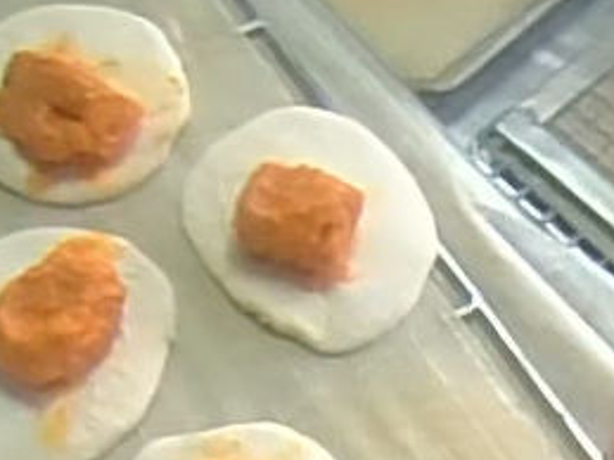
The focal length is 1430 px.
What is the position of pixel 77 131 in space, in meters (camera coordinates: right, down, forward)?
(-0.082, -0.035, 0.510)

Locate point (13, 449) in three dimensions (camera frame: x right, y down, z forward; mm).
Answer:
(-97, 72, 471)

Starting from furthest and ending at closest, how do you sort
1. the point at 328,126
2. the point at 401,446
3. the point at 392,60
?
1. the point at 392,60
2. the point at 328,126
3. the point at 401,446

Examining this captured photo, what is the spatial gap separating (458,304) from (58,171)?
153 millimetres

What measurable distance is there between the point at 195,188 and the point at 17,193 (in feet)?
0.214

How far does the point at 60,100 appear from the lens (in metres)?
0.513

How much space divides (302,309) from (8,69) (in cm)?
14.1

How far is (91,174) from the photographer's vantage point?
0.522 metres

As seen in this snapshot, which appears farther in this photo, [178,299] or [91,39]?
[91,39]

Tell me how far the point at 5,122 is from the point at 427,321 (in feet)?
0.559

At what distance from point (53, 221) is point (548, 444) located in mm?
192

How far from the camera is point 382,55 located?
0.598m

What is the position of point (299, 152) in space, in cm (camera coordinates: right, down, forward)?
(-0.3, -2.9, 52.8)

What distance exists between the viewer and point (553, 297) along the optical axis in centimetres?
52.2

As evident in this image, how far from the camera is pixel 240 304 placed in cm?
50.2

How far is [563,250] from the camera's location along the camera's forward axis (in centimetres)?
54.1

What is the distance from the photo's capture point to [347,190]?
49.1 centimetres

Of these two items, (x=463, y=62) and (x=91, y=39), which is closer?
(x=91, y=39)

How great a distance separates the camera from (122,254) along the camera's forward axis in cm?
50.9

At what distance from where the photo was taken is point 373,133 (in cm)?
53.9

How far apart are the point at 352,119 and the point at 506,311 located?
0.094m

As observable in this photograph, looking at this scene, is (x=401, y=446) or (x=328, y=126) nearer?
(x=401, y=446)

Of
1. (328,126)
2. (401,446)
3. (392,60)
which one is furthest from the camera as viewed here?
(392,60)
